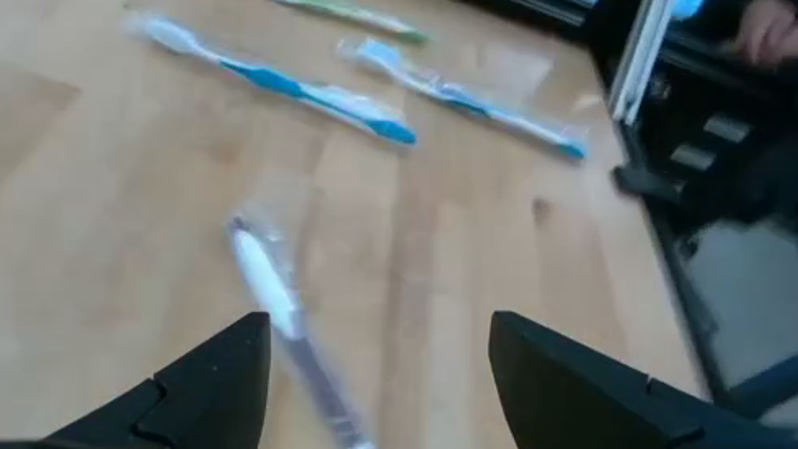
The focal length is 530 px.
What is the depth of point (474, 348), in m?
0.258
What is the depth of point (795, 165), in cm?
56.7
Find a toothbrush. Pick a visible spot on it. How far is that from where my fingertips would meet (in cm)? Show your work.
Where the fingertips would meet: pixel (378, 329), depth ≈ 11.0 cm
Toothbrush: pixel (348, 106), depth ≈ 33.6 cm
Ahead = object depth - fingertip depth = 33.6 - 11.0 = 22.6 cm
Right of the fingertips ≈ 0.2 cm
Down from the fingertips ≈ -10.2 cm
Distance = sqrt(ahead^2 + right^2 + down^2) = sqrt(22.6^2 + 0.2^2 + (-10.2)^2) = 24.8 cm
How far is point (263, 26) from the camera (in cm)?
38.0
